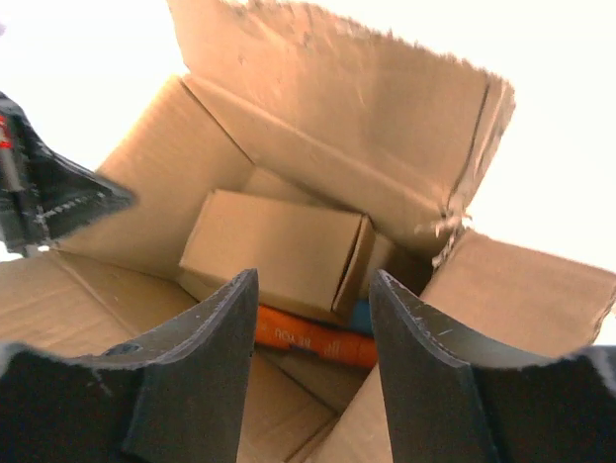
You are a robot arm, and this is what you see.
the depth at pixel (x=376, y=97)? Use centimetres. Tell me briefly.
That's 22.9 cm.
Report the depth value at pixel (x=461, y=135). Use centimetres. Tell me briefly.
About 20.7 cm.
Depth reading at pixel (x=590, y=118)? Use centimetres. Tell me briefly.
About 40.2 cm.
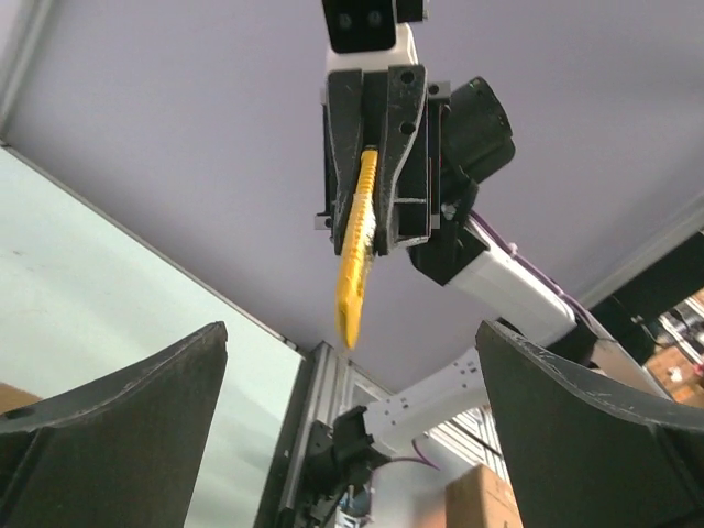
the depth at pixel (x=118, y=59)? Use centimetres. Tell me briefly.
That's 69.6 cm.
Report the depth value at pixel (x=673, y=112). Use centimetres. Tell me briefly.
About 67.5 cm.
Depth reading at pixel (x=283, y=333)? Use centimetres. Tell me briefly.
About 92.5 cm.
